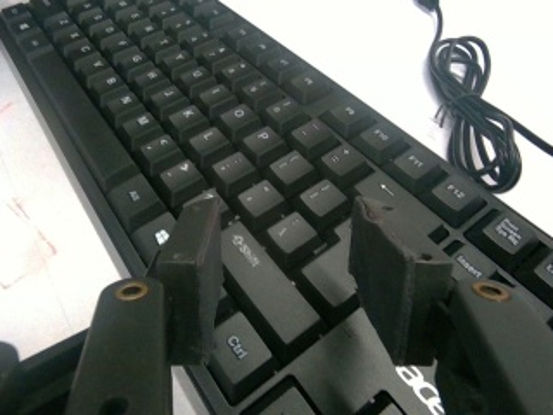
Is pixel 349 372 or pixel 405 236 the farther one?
pixel 349 372

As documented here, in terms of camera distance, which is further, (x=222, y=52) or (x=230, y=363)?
(x=222, y=52)

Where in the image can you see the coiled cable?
[474, 111]

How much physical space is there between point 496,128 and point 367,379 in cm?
12.6

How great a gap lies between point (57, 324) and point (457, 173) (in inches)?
6.44

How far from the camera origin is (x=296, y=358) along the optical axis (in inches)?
4.53

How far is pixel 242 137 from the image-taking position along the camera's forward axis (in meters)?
0.166

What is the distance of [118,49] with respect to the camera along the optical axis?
20.3 centimetres

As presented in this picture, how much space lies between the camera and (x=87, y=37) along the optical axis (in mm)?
218

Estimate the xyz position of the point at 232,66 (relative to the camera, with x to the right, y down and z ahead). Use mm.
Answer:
(-23, -72, 190)

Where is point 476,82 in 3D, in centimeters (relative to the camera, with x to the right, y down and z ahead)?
(10.9, -6.9, 21.2)

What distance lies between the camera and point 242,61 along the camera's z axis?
19.4cm

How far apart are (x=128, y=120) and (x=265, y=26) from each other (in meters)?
0.132

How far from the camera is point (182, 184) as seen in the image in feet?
0.481

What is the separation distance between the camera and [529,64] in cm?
23.6

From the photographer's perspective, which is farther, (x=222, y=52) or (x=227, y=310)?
(x=222, y=52)

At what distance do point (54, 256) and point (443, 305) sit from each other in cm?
14.5

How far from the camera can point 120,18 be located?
0.222m
